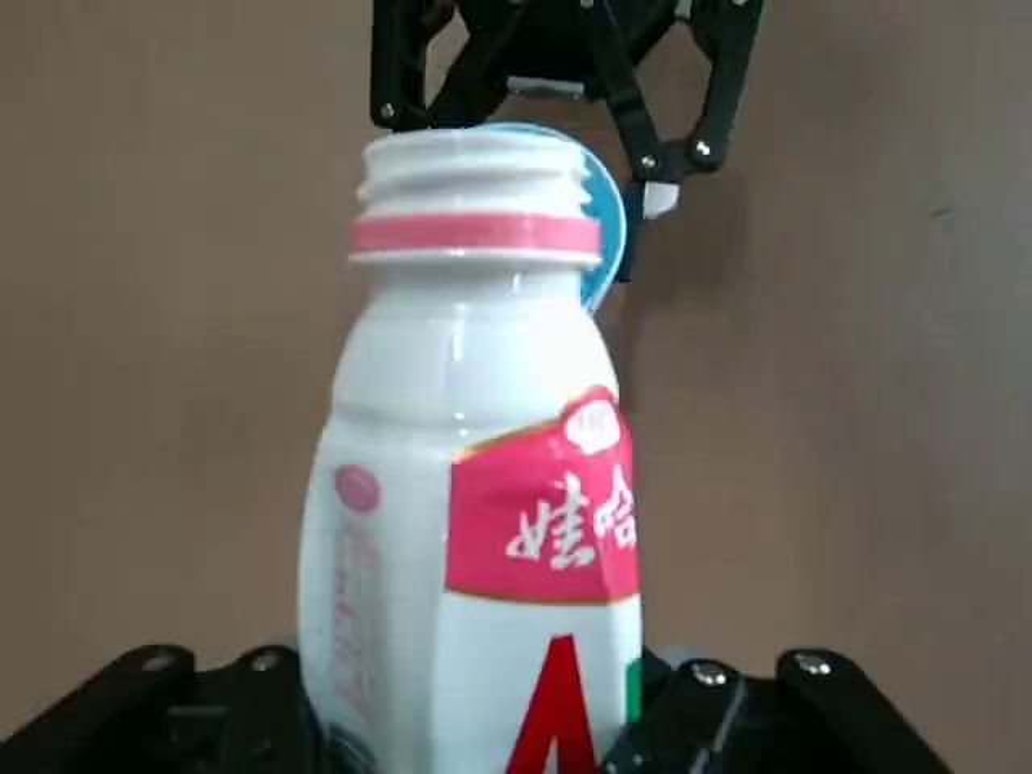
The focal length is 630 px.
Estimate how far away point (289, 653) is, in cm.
10.5
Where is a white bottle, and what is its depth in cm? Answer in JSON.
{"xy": [471, 608], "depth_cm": 8.3}
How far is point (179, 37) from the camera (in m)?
0.318
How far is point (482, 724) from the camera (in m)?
0.085
